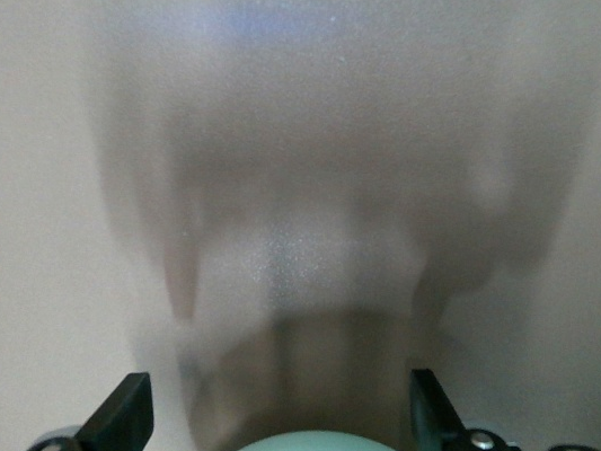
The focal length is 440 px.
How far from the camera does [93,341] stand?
180 mm

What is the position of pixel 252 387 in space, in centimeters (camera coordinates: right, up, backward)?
(-2.0, -6.6, -18.1)

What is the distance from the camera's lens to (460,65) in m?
0.13

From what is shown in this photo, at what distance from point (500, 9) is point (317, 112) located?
6.0cm

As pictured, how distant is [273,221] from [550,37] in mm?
102

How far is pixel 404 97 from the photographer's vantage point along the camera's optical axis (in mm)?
133

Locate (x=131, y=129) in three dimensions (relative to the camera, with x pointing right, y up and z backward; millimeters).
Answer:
(-56, 32, -145)

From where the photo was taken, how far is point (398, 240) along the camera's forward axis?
0.496ft

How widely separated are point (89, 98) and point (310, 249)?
8.9 centimetres

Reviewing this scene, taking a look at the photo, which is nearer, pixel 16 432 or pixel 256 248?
pixel 256 248

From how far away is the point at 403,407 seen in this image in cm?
17.7

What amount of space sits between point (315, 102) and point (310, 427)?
13.4cm

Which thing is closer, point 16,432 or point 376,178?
point 376,178

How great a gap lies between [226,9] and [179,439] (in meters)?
0.17

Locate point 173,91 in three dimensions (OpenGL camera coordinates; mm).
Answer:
(-41, 43, -139)

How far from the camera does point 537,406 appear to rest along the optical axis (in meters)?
0.17

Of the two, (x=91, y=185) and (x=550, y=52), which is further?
(x=91, y=185)

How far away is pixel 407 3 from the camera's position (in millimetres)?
124

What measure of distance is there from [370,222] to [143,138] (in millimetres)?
81

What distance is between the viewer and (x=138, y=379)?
0.14m

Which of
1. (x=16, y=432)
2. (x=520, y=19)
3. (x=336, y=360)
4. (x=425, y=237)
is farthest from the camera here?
(x=16, y=432)

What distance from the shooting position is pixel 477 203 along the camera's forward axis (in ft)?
0.47

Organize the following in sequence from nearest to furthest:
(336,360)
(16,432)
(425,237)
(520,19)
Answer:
(520,19)
(425,237)
(336,360)
(16,432)
